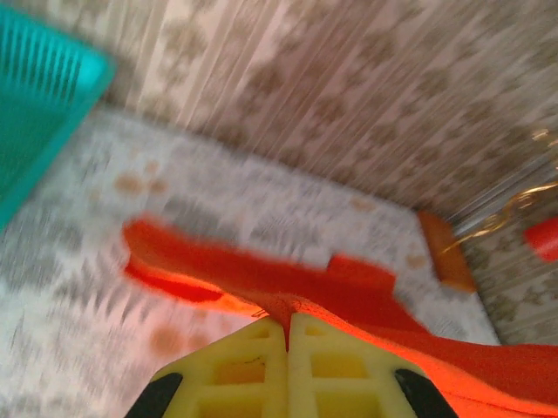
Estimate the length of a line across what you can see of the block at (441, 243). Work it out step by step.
Real size ~ 22.8 cm
Edges: (428, 212), (460, 290)
Apparent size = sqrt((460 - 428)**2 + (290 - 212)**2) = 84 px
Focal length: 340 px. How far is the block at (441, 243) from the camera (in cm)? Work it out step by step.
Distance = focal length * real size / apparent size = 340 * 22.8 / 84 = 92.3 cm
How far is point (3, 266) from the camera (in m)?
0.37
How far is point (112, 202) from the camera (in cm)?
47.9
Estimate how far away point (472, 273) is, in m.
0.93
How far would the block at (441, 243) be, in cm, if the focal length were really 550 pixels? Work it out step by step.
Distance = focal length * real size / apparent size = 550 * 22.8 / 84 = 149.3 cm
